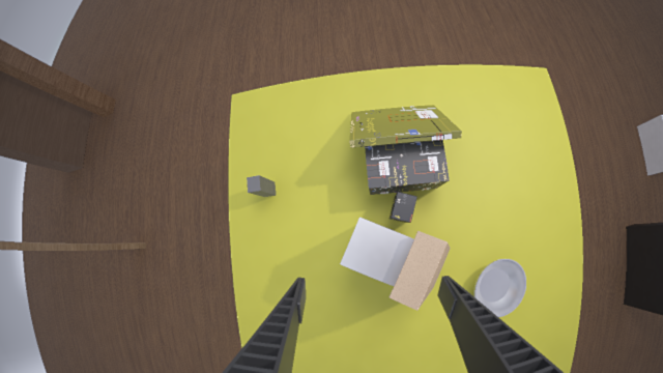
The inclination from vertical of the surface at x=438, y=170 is 90 degrees.
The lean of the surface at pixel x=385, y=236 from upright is 90 degrees.
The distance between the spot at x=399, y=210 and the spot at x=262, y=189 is 21.9 cm.
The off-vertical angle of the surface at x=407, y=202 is 90 degrees.
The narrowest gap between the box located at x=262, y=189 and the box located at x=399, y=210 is 20.8 cm.
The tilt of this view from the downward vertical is 13 degrees.
